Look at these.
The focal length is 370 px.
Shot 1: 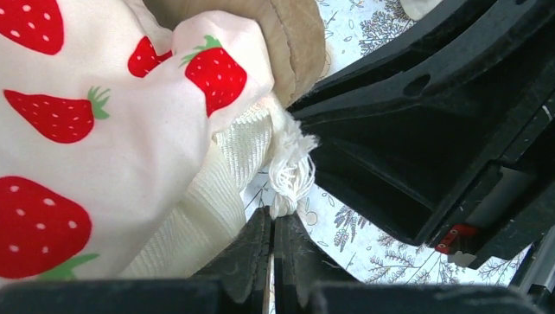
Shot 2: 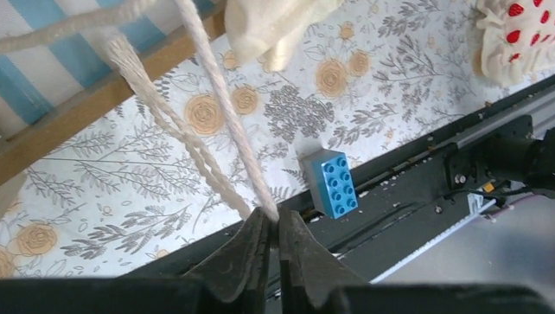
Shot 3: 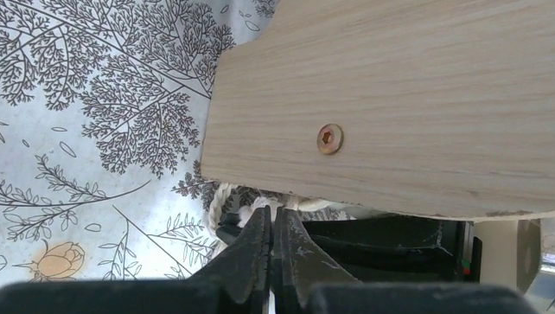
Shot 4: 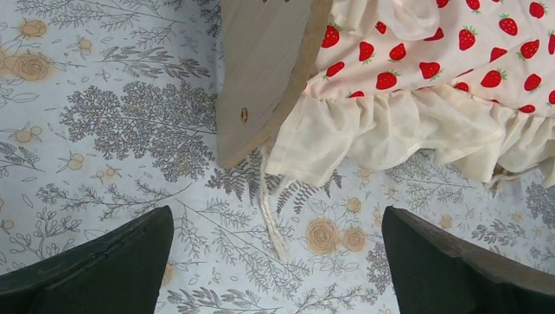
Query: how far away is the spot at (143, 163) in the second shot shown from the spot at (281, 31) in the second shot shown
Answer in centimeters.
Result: 18.5 centimeters
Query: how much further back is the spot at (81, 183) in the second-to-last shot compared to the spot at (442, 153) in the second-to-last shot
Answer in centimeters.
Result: 7.1 centimeters
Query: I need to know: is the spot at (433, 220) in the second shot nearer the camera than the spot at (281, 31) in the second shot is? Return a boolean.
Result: False
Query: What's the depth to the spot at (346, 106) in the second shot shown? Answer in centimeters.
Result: 42.6 centimeters
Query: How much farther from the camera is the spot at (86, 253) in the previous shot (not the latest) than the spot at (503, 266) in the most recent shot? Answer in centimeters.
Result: 9.4 centimeters
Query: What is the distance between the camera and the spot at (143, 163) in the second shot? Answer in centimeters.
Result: 33.2 centimeters
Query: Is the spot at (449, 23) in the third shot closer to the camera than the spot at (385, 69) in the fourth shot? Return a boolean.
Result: True
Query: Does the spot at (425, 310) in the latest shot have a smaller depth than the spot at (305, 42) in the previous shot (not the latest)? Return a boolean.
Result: True
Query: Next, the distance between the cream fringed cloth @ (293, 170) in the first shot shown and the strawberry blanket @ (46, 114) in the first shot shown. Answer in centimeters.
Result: 7.1 centimeters
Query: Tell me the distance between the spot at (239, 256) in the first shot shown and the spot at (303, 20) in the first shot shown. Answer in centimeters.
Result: 5.9 centimeters
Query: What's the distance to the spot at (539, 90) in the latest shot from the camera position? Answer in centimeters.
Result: 34.5 centimeters
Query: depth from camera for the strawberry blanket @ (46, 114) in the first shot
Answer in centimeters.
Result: 7.6 centimeters
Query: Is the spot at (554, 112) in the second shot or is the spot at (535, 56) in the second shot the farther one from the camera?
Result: The spot at (554, 112) in the second shot
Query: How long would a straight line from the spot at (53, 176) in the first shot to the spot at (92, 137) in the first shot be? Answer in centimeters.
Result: 1.2 centimeters
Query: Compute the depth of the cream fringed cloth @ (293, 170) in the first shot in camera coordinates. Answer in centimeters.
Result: 12.3 centimeters
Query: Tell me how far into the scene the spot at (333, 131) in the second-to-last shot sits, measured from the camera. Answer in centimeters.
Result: 13.7 centimeters
